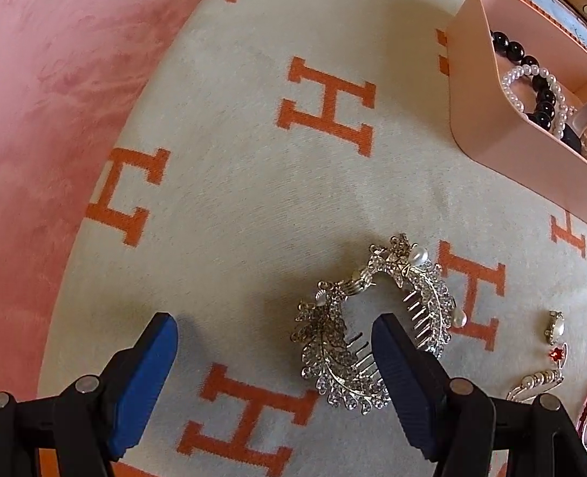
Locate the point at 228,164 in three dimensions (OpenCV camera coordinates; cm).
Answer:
(-2.8, -3.2, 13.9)

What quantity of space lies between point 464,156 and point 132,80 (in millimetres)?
299

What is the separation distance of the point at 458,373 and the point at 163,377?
0.421ft

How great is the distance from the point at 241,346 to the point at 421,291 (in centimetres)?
7.8

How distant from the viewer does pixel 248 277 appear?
131 mm

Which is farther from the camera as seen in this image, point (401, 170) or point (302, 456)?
point (401, 170)

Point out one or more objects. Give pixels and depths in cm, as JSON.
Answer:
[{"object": "silver rhinestone hair comb", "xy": [331, 345], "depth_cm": 12.1}]

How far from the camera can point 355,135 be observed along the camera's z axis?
15.0cm

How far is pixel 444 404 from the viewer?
2.75 inches

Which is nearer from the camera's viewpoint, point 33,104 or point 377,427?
point 377,427

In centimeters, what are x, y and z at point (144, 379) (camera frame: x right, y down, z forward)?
(-4.1, 4.0, 8.1)

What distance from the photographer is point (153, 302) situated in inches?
4.86

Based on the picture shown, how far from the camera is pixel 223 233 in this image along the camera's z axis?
13.3cm

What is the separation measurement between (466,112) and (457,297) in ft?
0.303

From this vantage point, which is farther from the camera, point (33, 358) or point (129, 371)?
point (33, 358)

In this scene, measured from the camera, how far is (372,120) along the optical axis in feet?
0.502

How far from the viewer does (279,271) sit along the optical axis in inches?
5.24

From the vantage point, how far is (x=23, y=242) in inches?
9.23
